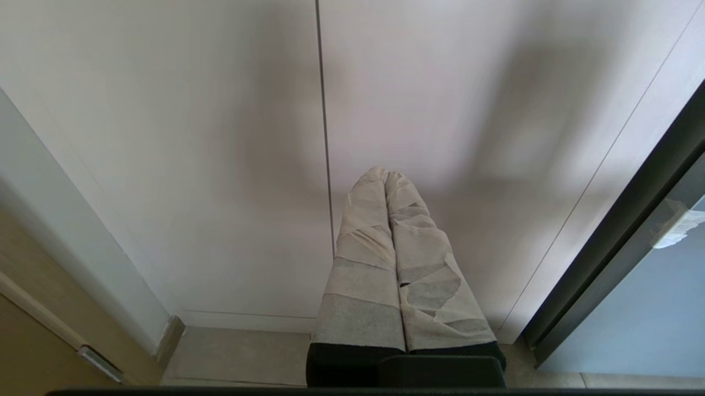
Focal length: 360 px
[request] Give a pixel on any pale cabinet doors, and its distance along the optical axis in meters.
[reply] (220, 138), 0.563 m
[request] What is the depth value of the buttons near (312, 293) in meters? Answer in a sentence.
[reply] No buttons in view, so I can't say.
[request] Of pixel (276, 108) and pixel (592, 297), which lies nearer to the camera? Answer in a sentence.
[reply] Pixel (276, 108) is closest.
[request] I'm trying to tell which is farther from the camera, pixel (245, 115) or pixel (505, 26). Answer in a sentence.
[reply] Pixel (245, 115) is farther.
